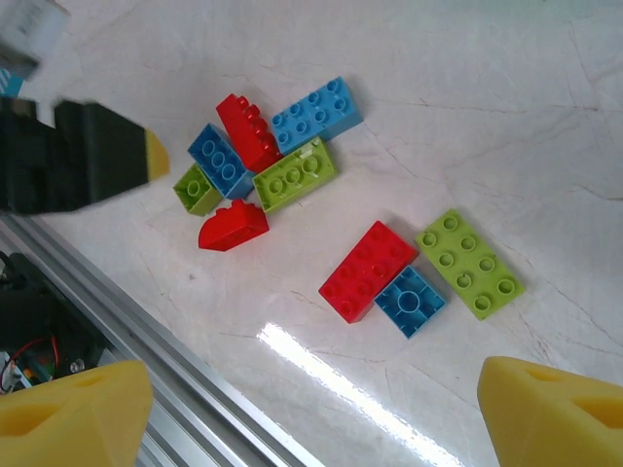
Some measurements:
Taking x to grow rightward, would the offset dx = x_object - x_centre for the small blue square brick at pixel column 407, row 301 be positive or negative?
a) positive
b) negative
a)
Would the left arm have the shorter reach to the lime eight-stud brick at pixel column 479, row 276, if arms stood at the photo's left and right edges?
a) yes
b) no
b)
